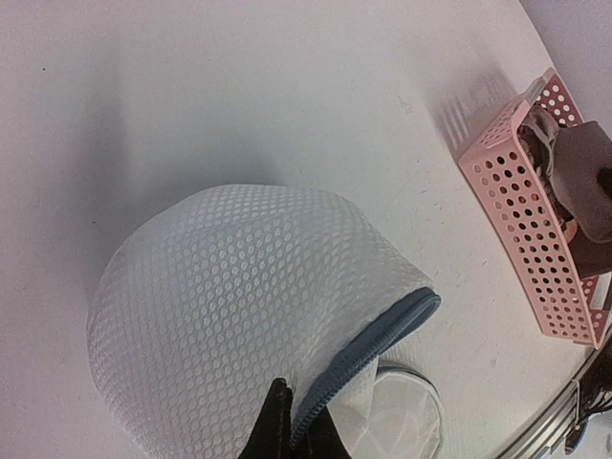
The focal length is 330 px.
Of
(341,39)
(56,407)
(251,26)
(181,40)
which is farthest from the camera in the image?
(341,39)

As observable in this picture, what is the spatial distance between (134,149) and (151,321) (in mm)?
121

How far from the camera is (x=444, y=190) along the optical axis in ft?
0.966

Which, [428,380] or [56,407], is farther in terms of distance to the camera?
[428,380]

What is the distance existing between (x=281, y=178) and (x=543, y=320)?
1.164 feet

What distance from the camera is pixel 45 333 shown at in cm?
17.2

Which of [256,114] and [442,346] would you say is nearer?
[256,114]

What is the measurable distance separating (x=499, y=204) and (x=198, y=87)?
29.7 cm

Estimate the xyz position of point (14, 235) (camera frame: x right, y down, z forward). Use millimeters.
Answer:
(-204, 8, 174)

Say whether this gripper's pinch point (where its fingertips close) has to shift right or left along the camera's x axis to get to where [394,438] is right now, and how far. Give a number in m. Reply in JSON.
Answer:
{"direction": "right", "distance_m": 0.087}

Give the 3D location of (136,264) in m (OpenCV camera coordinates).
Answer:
(-0.103, 0.025, 0.191)

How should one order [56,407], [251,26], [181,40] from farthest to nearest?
[251,26], [181,40], [56,407]

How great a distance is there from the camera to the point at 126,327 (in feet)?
0.591

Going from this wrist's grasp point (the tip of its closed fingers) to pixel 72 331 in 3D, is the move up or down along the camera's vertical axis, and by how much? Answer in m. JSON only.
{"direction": "down", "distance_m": 0.021}

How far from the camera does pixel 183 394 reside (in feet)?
0.570

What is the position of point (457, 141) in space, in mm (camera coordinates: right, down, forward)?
(170, -89, 312)

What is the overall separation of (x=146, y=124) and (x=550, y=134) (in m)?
0.370

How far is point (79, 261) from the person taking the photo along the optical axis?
0.621ft

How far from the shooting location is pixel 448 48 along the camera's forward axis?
1.110 ft

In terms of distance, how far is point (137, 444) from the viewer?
17.5 cm

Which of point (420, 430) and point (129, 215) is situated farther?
point (420, 430)

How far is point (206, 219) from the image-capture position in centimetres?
21.1

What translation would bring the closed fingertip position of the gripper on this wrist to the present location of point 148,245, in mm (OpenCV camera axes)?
(-95, -39, 103)

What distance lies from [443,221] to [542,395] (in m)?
0.310

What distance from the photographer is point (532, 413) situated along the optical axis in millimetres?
306

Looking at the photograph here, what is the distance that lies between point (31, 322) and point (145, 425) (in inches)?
4.26

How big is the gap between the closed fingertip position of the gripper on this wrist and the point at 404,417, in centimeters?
21.6
